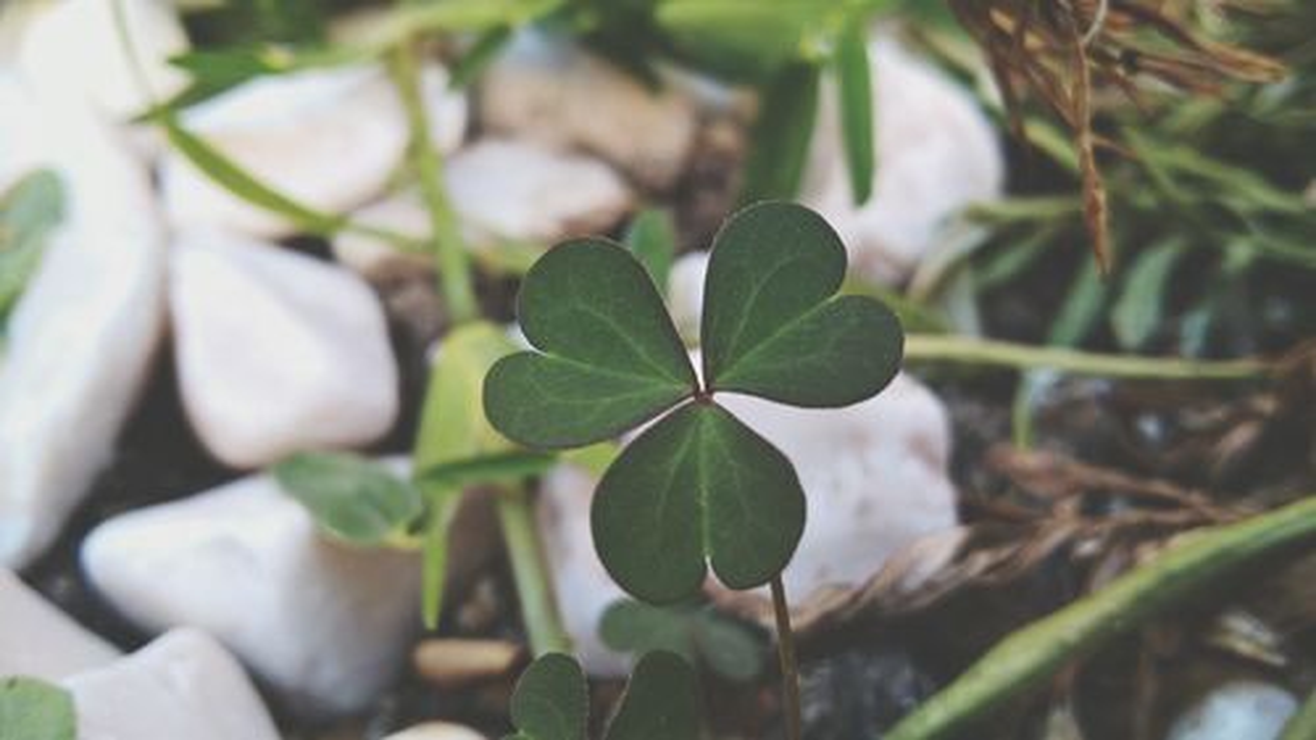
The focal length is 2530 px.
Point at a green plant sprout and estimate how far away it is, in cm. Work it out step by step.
Location: (696, 441)
Edge pixels: (632, 593), (759, 204)
Apparent size = √((759 - 632)² + (593 - 204)²) = 409 px
True size ≈ 2.4 cm
Distance from the camera = focal length × true size / apparent size = 2530 × 2.4 / 409 = 14.8 cm
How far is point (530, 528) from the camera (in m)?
0.182
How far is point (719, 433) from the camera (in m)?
0.149
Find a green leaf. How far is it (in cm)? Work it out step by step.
Location: (456, 446)
Edge pixels: (427, 625), (477, 322)
Apparent size = √((477 - 427)² + (625 - 322)²) = 307 px
True size ≈ 2.2 cm
Distance from the camera = focal length × true size / apparent size = 2530 × 2.2 / 307 = 18.1 cm
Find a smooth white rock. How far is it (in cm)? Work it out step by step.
Location: (264, 591)
Edge pixels: (98, 528), (409, 646)
Apparent size = √((409 - 98)² + (646 - 528)²) = 333 px
True size ≈ 2.3 cm
Distance from the camera = focal length × true size / apparent size = 2530 × 2.3 / 333 = 17.5 cm
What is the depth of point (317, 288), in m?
0.193
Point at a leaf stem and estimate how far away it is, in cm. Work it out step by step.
Location: (1072, 359)
Edge pixels: (906, 348), (1272, 372)
Apparent size = √((1272 - 906)² + (372 - 348)²) = 367 px
True size ≈ 2.7 cm
Distance from the camera = focal length × true size / apparent size = 2530 × 2.7 / 367 = 18.6 cm
